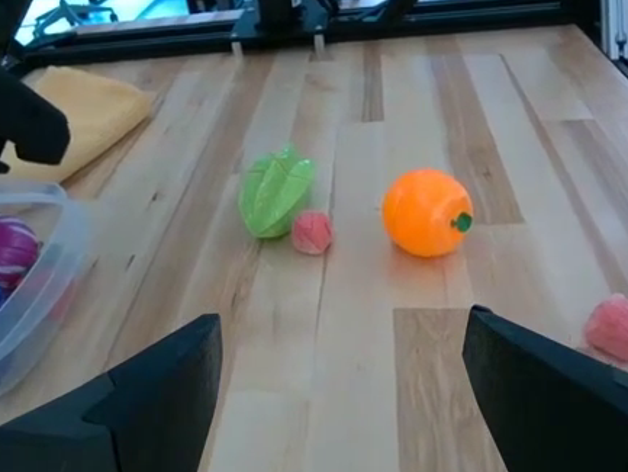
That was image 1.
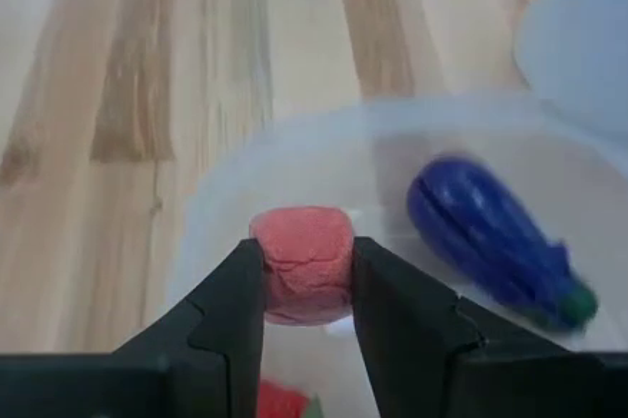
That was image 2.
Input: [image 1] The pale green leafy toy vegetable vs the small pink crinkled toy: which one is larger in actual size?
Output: pale green leafy toy vegetable
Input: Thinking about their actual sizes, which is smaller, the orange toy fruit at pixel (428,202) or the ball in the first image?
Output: ball
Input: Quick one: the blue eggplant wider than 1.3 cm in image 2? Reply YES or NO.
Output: YES
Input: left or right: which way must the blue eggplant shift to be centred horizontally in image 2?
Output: left
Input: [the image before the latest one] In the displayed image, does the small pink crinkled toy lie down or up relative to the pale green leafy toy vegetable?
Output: down
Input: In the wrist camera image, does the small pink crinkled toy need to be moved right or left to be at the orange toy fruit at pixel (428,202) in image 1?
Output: left
